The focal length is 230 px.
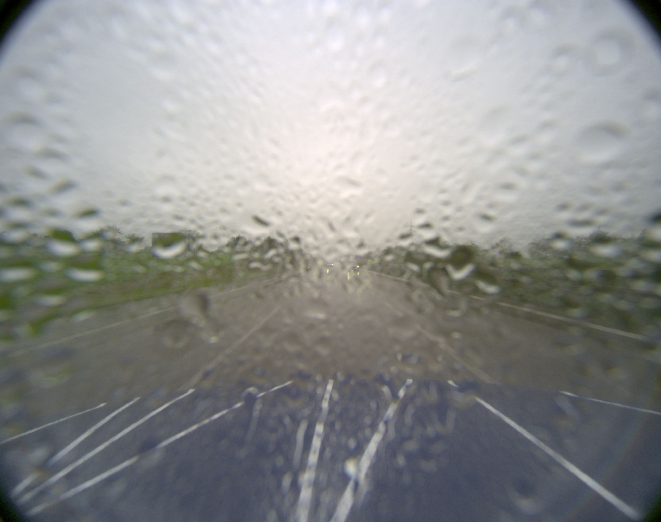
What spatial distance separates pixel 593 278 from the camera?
6.26 m

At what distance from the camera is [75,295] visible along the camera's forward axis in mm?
12562

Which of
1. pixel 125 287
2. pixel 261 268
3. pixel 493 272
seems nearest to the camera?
pixel 493 272

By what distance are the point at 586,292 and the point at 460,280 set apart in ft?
19.3

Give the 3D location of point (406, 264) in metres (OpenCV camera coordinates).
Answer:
(7.49, 0.06, 23.43)

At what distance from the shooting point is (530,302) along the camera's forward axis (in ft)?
25.9

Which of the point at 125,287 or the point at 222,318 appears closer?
the point at 222,318

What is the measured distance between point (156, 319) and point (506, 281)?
41.1 feet

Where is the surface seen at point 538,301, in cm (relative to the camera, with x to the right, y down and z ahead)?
(666, 123, 749)

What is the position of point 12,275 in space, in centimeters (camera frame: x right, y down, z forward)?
(-2468, 90, 1795)

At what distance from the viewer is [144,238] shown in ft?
227

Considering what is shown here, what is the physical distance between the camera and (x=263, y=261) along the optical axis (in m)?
47.3

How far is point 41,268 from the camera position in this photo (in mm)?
23291

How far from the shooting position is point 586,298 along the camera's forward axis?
6.23m

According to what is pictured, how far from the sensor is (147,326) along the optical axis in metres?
6.51

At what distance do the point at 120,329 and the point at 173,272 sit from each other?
58.2ft

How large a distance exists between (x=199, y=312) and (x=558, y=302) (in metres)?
11.6

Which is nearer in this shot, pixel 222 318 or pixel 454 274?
pixel 222 318

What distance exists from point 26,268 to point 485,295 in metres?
38.7

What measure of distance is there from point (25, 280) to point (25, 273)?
7.12 meters

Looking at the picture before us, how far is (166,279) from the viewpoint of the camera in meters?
19.5

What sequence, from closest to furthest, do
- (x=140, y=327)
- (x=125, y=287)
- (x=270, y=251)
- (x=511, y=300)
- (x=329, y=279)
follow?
(x=329, y=279) → (x=140, y=327) → (x=511, y=300) → (x=125, y=287) → (x=270, y=251)

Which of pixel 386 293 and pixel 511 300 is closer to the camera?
pixel 511 300
